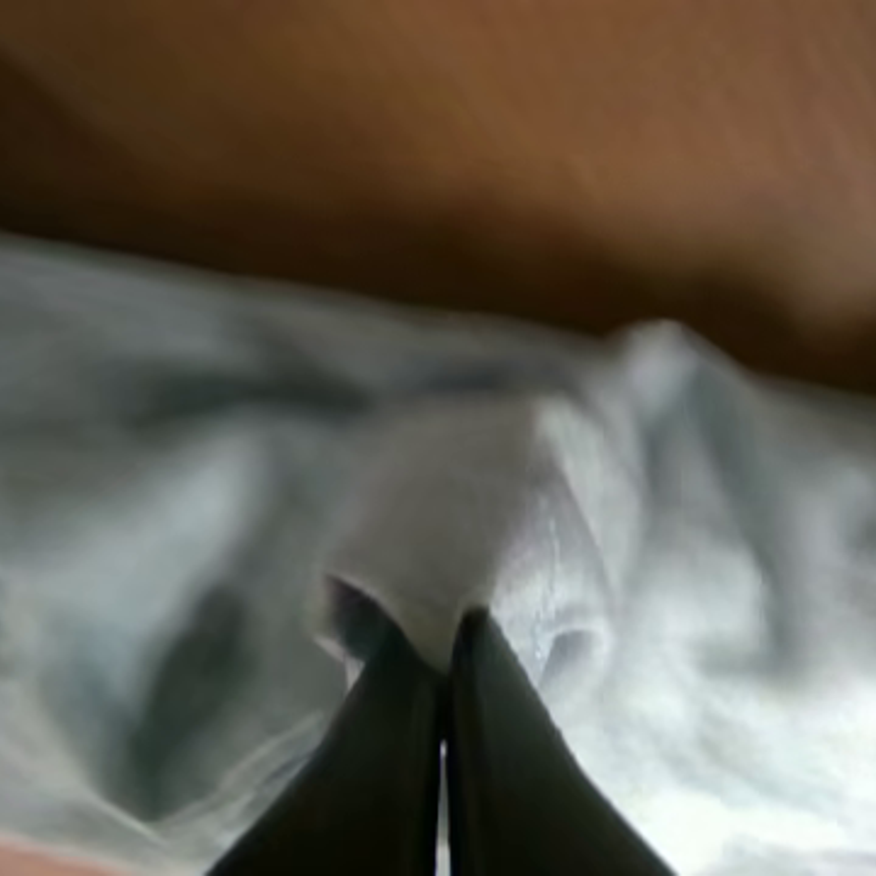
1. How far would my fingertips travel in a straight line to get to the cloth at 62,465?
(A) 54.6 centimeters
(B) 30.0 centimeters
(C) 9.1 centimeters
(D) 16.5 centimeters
(C)
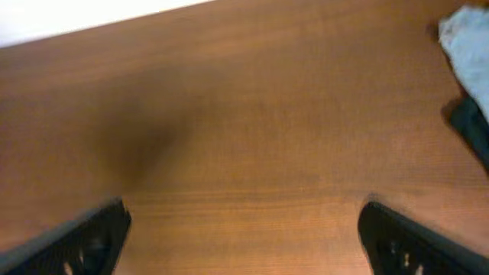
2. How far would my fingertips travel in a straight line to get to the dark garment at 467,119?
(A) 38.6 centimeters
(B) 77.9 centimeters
(A)
